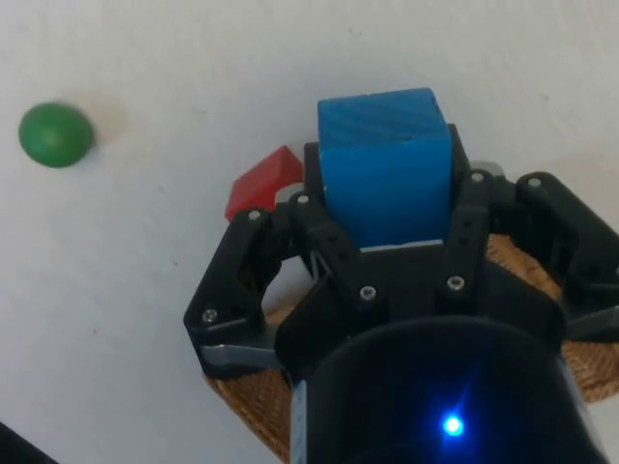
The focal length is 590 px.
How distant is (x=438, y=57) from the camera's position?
376mm

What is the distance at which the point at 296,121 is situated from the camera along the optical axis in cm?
40.4

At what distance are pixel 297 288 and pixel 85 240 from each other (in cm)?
17.3

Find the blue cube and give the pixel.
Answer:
[384, 164]

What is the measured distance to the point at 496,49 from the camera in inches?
14.64

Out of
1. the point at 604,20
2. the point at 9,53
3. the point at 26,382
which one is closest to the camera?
the point at 604,20

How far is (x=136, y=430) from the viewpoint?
0.605 metres

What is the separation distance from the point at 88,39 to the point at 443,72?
228 millimetres

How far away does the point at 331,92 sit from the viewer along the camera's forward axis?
39.1cm

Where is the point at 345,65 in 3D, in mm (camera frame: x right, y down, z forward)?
(22, -114, 381)

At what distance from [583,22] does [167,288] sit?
1.181 feet

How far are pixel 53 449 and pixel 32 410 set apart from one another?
64 millimetres

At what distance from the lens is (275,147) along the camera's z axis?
0.416 meters

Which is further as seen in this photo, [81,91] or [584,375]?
[584,375]

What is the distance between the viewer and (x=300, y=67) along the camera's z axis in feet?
1.256

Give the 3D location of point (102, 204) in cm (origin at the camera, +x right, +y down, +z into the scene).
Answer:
(-15.9, -2.9, 44.9)

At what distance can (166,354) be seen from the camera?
53.9 centimetres

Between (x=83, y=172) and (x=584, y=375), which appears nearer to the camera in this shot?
(x=83, y=172)
